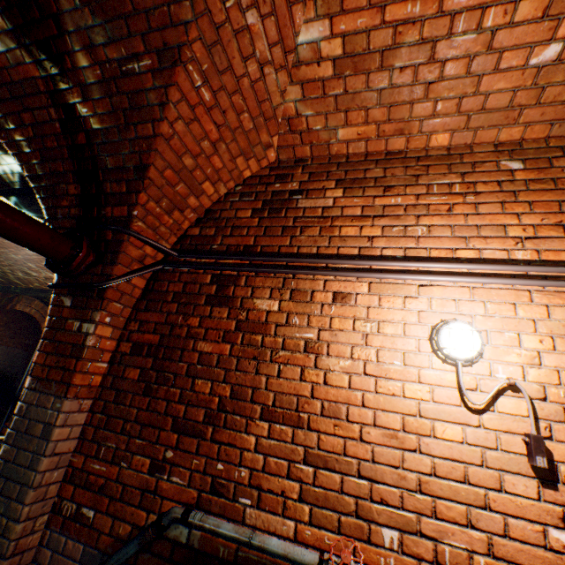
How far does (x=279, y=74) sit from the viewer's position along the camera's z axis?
2.03 metres

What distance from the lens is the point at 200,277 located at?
238 cm

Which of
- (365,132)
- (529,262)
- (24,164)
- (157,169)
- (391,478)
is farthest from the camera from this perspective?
(24,164)

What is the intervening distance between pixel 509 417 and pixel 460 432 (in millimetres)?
265

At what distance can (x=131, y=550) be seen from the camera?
1648 millimetres

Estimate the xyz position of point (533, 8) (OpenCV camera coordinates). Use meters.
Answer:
(1.37, -1.50, 1.54)

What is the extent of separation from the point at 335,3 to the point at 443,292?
6.19 ft

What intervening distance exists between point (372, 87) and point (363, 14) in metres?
0.41

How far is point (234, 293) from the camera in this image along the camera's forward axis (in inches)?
87.9

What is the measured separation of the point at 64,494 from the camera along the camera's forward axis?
1.98 meters

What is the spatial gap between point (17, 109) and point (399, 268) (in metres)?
3.22

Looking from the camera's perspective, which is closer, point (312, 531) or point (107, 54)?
point (312, 531)

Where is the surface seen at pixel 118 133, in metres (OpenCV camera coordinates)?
(-1.20, -1.09, 2.08)

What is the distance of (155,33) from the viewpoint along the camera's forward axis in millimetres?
1717

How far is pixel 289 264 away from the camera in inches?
86.8

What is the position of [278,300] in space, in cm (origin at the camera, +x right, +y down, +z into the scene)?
(-3, 14, 211)

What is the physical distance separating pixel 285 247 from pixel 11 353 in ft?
70.6

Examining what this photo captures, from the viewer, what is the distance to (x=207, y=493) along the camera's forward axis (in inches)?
68.8

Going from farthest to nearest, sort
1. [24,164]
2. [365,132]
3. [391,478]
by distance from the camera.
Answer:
[24,164], [365,132], [391,478]

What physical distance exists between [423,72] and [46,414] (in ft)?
11.6

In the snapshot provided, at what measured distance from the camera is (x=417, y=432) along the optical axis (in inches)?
62.5

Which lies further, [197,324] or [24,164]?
[24,164]

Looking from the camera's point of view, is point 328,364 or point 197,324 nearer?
point 328,364
